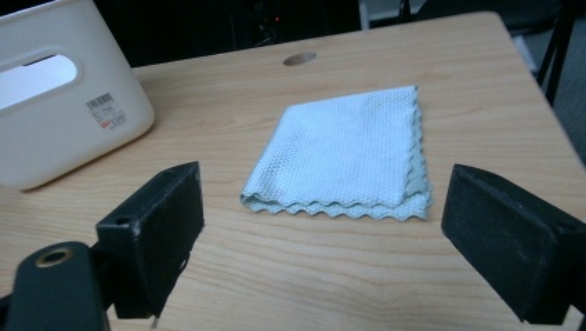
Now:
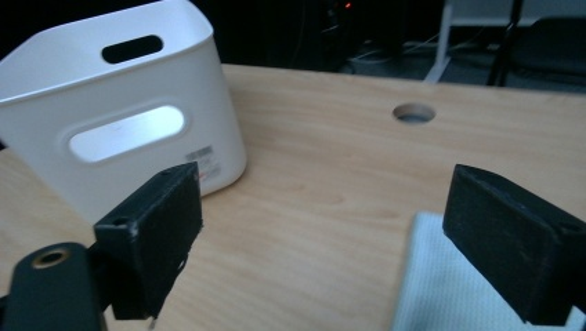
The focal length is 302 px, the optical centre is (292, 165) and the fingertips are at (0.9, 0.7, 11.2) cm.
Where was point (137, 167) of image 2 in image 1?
[41, 116]
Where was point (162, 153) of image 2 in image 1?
[62, 101]
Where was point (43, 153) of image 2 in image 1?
out of view
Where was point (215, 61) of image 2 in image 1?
[96, 14]
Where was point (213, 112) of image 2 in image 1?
[103, 60]
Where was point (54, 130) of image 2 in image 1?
out of view
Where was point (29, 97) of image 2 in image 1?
out of view
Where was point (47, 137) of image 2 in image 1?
out of view
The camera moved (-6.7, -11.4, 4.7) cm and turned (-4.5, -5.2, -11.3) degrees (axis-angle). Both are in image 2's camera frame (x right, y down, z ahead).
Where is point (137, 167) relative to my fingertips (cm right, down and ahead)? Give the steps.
Match in image 1: (41, 116)
Lens distortion: small
With the camera's turn undone = (41, 116) rotated by (4.5, 5.2, 11.3) degrees = (95, 52)
Shift in y = 52 - 167 = -115 px
Pixels from centre = 52 - 165 = -113 px
Depth = (focal length · move down - pixels from centre · move ahead) / shift = (302 · (-11.4) - (-113) · 4.7) / (-115) = (-3442.8 - (-531.1)) / (-115) = -2911.7 / (-115) = 25.3 cm
Right of the camera = (x - centre x) · depth / focal length = (137 - 292) · 25.3 / 302 = -13.0 cm
Down from the camera = (y - centre y) · depth / focal length = (167 - 165) · 25.3 / 302 = 0.2 cm
Offset = (right, down, depth) - fingertips = (-13.0, 0.2, 25.3) - (0.9, 0.7, 11.2) = (-13.9, -0.5, 14.1) cm
If I closed now, would that point be between the fingertips? no
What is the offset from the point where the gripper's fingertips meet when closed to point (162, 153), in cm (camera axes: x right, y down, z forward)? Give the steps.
Match in image 1: (62, 101)
Lens distortion: small
With the camera's turn undone = (62, 101) rotated by (4.5, 5.2, 11.3) degrees = (116, 40)
Shift in y = 40 - 153 = -113 px
Pixels from centre = 40 - 165 = -125 px
Depth = (focal length · move down - pixels from centre · move ahead) / shift = (302 · (-11.4) - (-125) · 4.7) / (-113) = (-3442.8 - (-587.5)) / (-113) = -2855.3 / (-113) = 25.3 cm
Right of the camera = (x - centre x) · depth / focal length = (162 - 292) · 25.3 / 302 = -10.9 cm
Down from the camera = (y - centre y) · depth / focal length = (153 - 165) · 25.3 / 302 = -1.0 cm
Offset = (right, down, depth) - fingertips = (-10.9, -1.0, 25.3) - (0.9, 0.7, 11.2) = (-11.8, -1.7, 14.1) cm
If I closed now, would that point be between the fingertips? no
